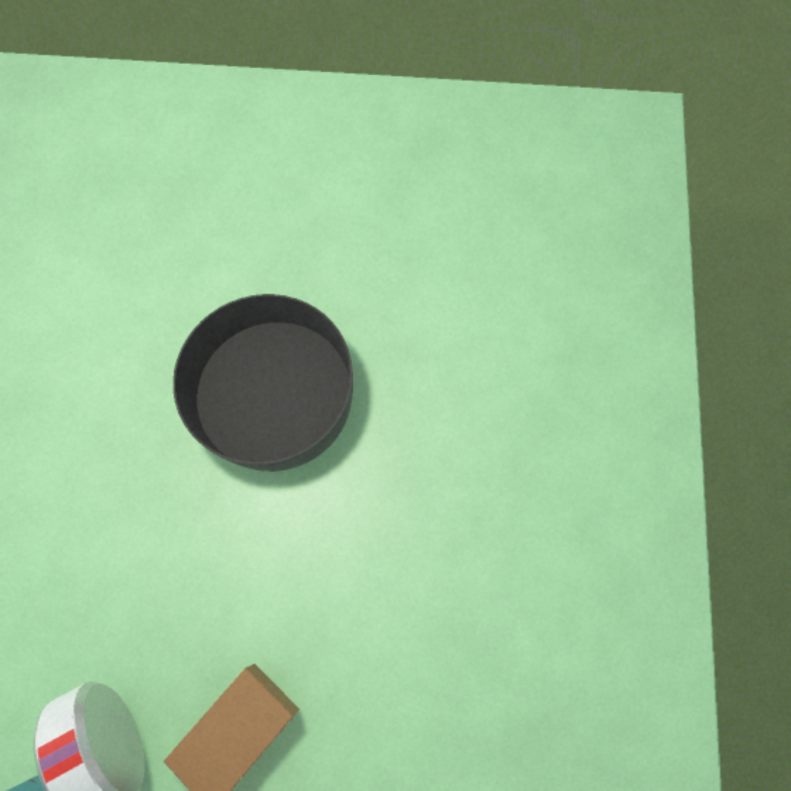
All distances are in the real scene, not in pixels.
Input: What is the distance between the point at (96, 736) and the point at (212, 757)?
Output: 80 millimeters
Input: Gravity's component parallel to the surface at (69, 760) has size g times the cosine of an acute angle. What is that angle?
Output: 90°
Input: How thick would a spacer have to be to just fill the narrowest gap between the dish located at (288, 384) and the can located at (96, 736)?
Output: 181 millimeters
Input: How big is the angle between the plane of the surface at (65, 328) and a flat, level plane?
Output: 0°
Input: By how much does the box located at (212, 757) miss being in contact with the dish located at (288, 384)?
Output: 147 millimeters
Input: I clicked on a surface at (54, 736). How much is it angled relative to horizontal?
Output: 25°
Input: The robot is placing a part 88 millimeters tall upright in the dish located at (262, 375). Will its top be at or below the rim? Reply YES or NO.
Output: NO
